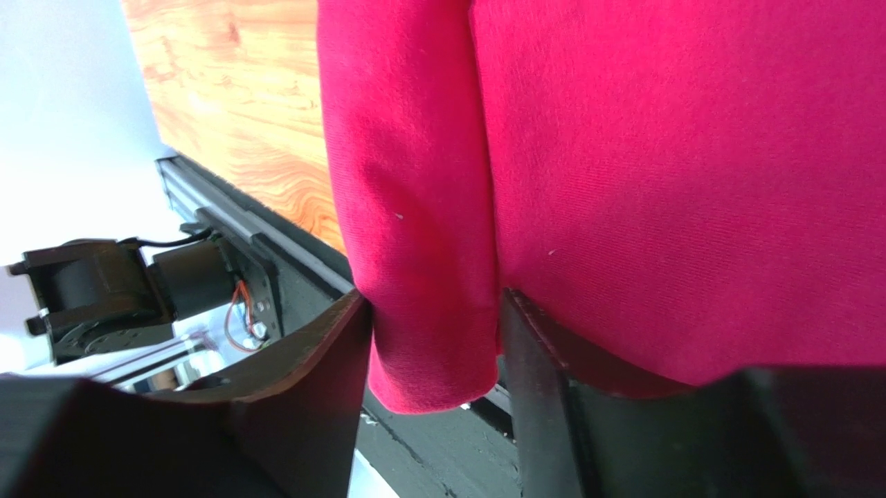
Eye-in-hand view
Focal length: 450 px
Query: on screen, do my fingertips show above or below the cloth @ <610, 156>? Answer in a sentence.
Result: The fingertips appear below the cloth @ <610, 156> in the image.
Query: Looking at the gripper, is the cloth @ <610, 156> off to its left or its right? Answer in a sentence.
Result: From the hand's current position, the cloth @ <610, 156> is to the right.
